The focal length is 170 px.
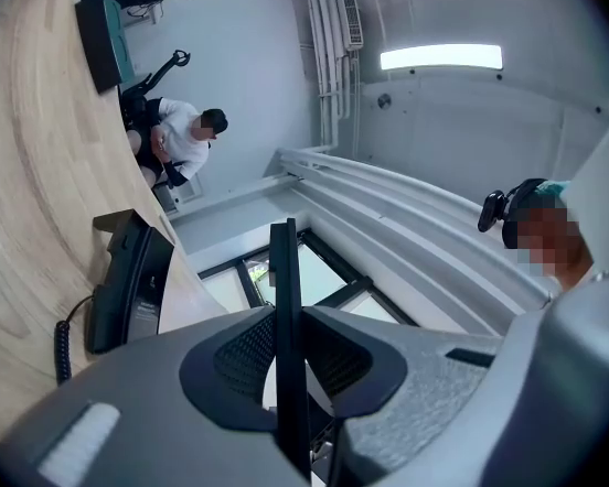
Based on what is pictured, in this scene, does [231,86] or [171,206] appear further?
[171,206]

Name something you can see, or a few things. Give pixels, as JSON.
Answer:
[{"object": "handset", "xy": [113, 296]}]

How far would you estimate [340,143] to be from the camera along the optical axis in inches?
89.53

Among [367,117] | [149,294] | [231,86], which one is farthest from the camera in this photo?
[367,117]

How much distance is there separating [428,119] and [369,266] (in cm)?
184.6

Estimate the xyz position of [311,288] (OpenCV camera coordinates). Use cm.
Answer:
(7.0, 42.3, 156.1)

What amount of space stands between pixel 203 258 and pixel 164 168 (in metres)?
0.88

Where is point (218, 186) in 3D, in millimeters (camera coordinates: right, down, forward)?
(-1209, -797, 2094)

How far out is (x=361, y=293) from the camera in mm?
1283

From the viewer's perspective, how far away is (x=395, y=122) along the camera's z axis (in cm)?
173.9

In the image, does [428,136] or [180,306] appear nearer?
[180,306]

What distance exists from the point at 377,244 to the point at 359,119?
1.98 m

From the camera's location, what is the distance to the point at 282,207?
186.7 cm

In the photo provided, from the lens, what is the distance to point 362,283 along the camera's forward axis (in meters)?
1.29

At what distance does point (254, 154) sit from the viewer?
211.7cm

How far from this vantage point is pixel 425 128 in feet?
4.86

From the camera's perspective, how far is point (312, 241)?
1.76m

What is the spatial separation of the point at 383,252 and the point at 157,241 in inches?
51.05
